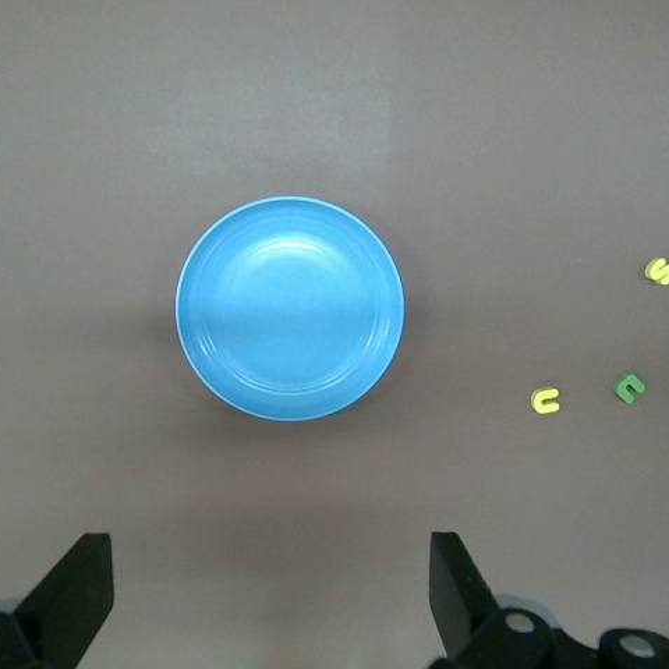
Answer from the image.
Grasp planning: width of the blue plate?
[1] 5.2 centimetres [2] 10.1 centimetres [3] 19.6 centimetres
3
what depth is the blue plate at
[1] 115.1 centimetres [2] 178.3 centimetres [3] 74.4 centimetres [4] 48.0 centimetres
4
